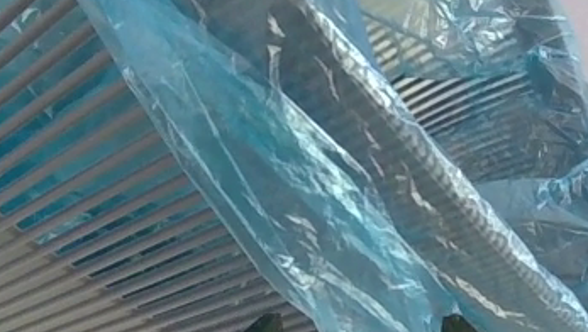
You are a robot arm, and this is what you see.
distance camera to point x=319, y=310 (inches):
6.1
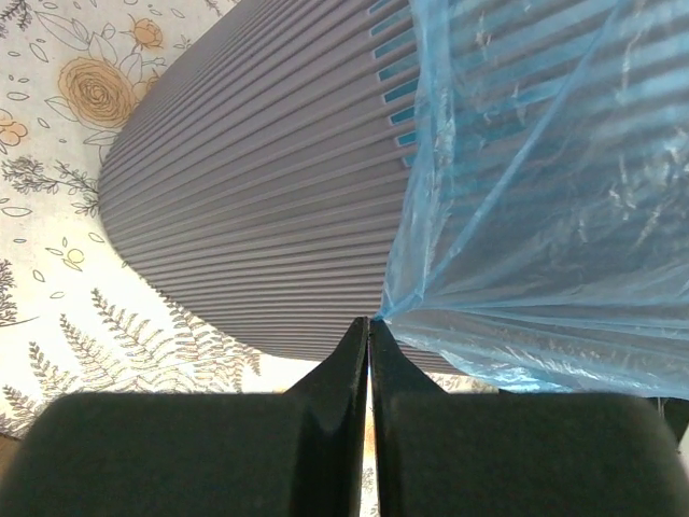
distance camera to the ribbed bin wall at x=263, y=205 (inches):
6.7
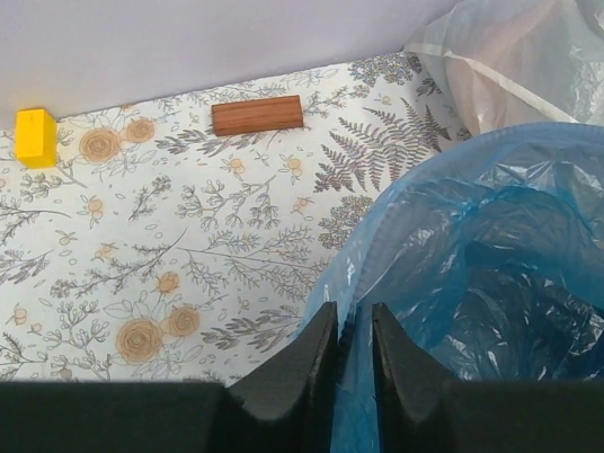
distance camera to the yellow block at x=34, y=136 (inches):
19.3
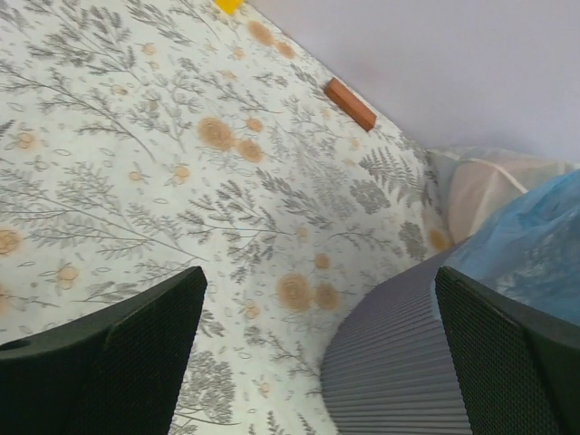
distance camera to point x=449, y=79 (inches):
22.0
